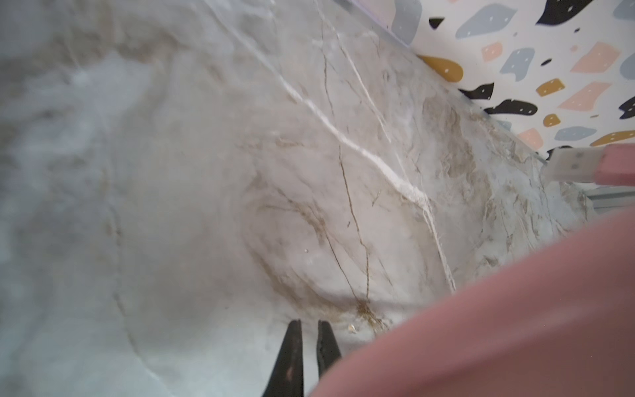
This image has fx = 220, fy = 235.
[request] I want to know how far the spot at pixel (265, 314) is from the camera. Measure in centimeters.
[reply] 12.5
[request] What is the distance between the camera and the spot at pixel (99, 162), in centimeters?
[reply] 9.9
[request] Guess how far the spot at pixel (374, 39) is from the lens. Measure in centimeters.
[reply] 18.1
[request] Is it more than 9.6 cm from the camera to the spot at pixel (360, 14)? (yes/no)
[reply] Yes.
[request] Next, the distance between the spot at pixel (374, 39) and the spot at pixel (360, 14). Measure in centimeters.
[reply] 2.3
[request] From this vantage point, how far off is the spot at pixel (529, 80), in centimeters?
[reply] 23.8
